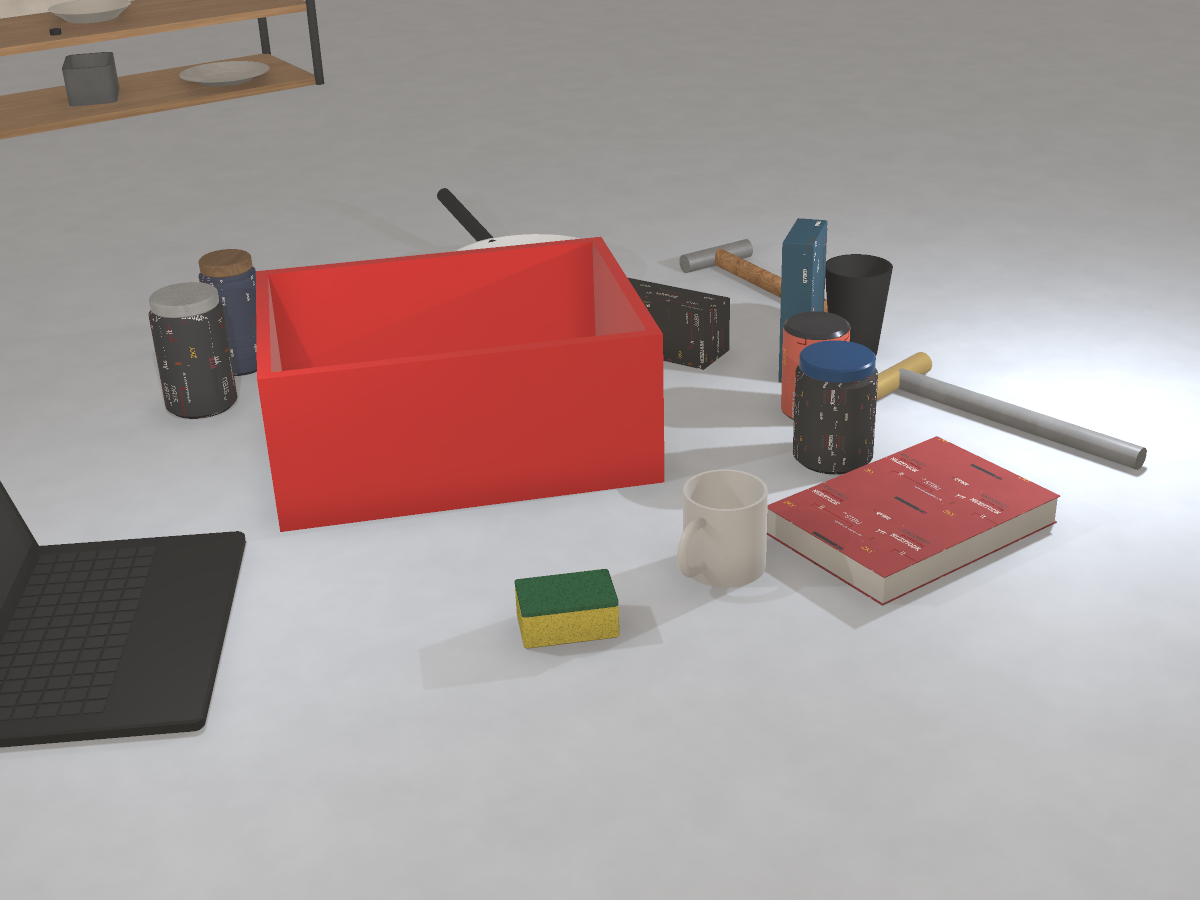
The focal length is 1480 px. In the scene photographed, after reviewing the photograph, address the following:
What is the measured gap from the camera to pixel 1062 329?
6.191ft

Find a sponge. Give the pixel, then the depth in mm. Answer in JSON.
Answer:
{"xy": [567, 608], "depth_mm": 1291}

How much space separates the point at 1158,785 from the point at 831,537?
0.383 m

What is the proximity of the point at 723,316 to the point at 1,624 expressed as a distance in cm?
90.3

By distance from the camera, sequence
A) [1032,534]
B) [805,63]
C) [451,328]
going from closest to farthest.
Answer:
[1032,534]
[451,328]
[805,63]

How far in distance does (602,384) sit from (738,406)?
0.273 m

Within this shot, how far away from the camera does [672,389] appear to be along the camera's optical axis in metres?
1.765

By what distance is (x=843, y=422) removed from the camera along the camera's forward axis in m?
1.533

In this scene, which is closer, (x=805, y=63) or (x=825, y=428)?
(x=825, y=428)

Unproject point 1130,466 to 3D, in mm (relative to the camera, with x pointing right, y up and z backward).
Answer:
(555, -17, -1552)

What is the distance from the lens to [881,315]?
1800 mm

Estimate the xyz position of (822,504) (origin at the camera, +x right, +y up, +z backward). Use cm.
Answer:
(21.8, -5.3, -145.3)

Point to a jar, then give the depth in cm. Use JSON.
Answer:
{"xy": [835, 407], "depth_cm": 152.6}

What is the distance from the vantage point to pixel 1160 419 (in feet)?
5.440

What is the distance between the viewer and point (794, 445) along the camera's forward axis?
158.7 centimetres

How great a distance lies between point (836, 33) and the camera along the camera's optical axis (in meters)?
3.427

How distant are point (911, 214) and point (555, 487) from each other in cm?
100.6

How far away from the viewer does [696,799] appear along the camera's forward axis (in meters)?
1.126

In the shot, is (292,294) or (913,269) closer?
(292,294)
